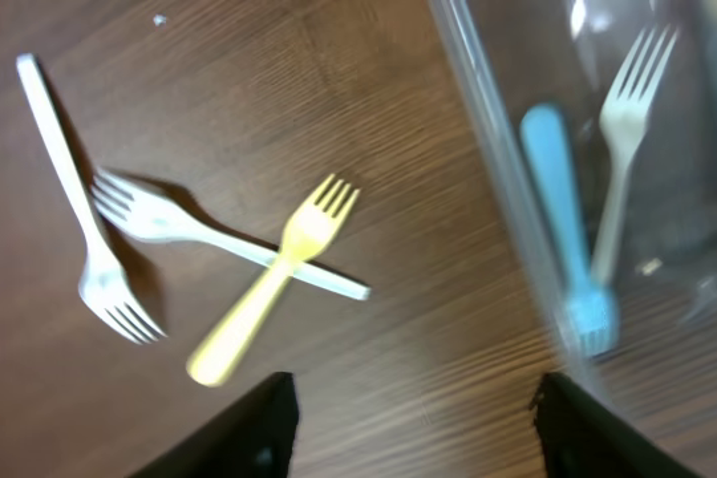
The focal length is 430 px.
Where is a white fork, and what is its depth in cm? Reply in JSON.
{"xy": [626, 110], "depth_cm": 24.1}
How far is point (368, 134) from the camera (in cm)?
24.2
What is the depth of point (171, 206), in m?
0.23
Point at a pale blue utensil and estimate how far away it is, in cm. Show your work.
Location: (590, 300)
Edges: (533, 106), (603, 351)
Span in the image = √((603 − 533)² + (351 − 106)²) = 255 px
True span ≈ 16.2 cm
Depth = focal length × true span ÷ span in the image = 430 × 16.2 ÷ 255 = 27.3 cm
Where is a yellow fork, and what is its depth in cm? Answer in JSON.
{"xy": [312, 226], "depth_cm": 25.2}
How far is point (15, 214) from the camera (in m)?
0.25
